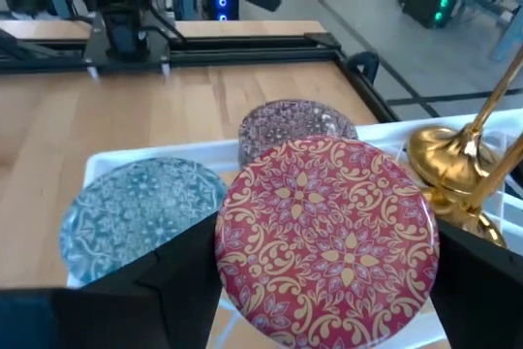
- Straight-line from the fingertips, is the purple patterned disc at (296, 120) further than 2.1 inches away?
A. No B. Yes
- B. Yes
- The teal patterned disc at (142, 207): move left or right to align with the gripper?
A. right B. left
- A. right
- If the gripper picked up the red patterned disc at (327, 243), would it bring it closer to the camera or farther from the camera to place it at the purple patterned disc at (296, 120)?
A. farther B. closer
- A. farther
- Ignoring horizontal offset, is the red patterned disc at (327, 243) down or up from the purple patterned disc at (296, 120) in the frame?
A. down B. up
- A. down
- In the wrist camera image, does the red patterned disc at (327, 243) need to be moved right or left to be at the teal patterned disc at (142, 207)?
A. left B. right
- A. left
